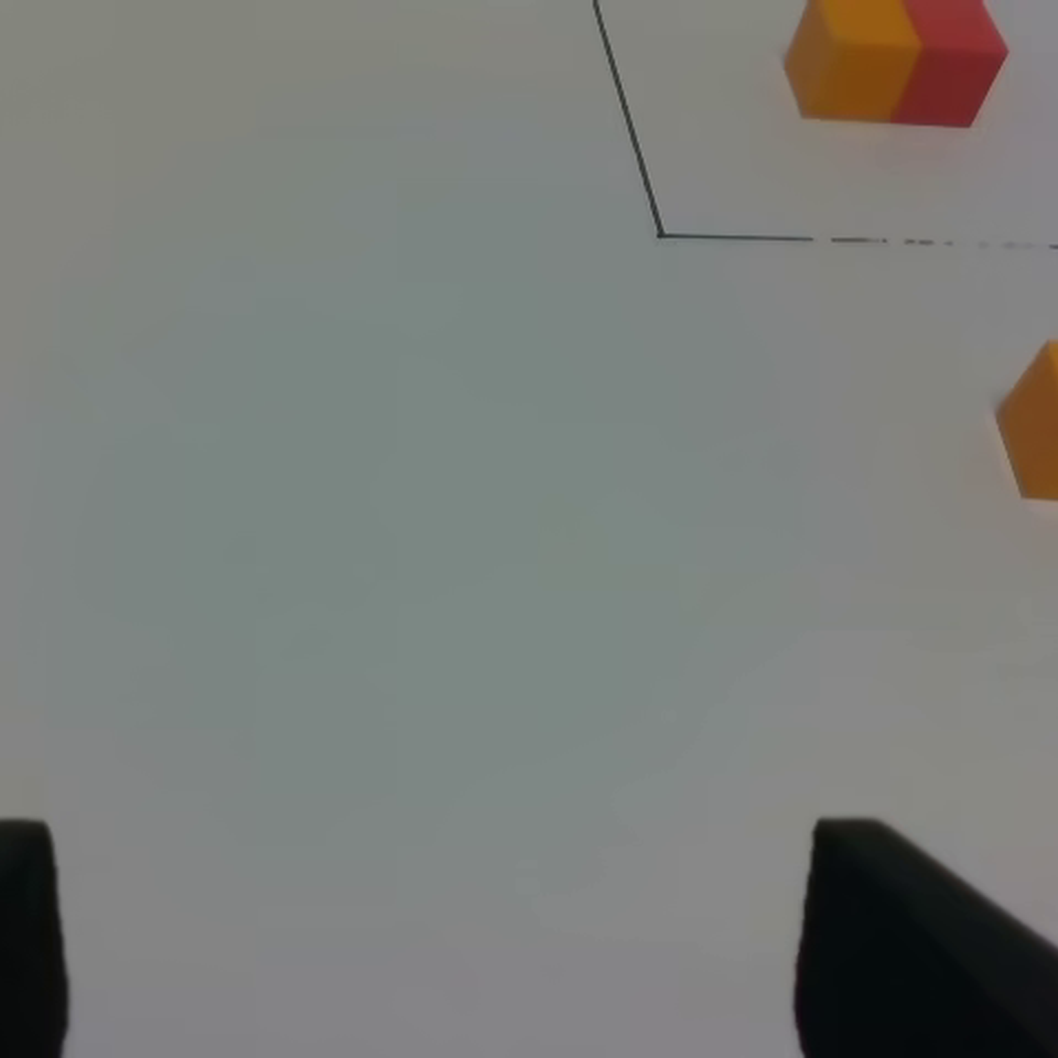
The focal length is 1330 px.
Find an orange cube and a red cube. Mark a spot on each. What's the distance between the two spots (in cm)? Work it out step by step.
Orange cube: pixel (854, 49), depth ≈ 56.7 cm
Red cube: pixel (962, 45), depth ≈ 57.2 cm
Gap in the image plane ≈ 4.8 cm
Depth gap = 57.2 - 56.7 = 0.5 cm
Straight-line distance = sqrt(gap in the image plane^2 + depth gap^2) = sqrt(4.8^2 + 0.5^2) = 4.8 cm
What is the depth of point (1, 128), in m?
0.522
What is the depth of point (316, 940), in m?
0.342
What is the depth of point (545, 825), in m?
0.369
